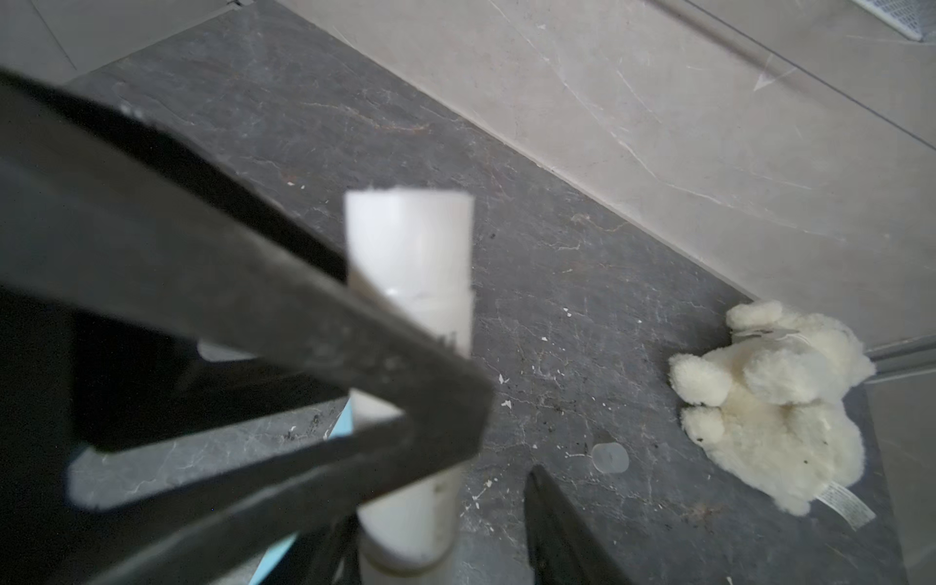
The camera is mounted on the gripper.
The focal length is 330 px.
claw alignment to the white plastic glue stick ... Left by 1 cm, up by 7 cm
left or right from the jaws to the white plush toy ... Right
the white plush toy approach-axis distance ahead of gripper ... 17 cm
